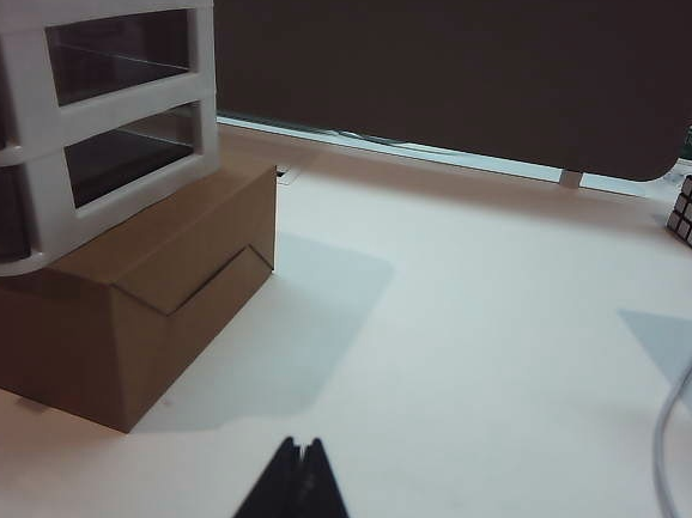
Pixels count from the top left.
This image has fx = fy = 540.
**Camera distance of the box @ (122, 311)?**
25.1 cm

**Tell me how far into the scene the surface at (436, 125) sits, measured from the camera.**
65.1 cm

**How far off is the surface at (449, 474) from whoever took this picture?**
28.0 cm

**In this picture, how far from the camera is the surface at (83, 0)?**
22.3 cm

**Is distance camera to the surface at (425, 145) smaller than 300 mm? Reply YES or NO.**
NO

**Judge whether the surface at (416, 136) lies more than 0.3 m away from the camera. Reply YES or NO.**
YES

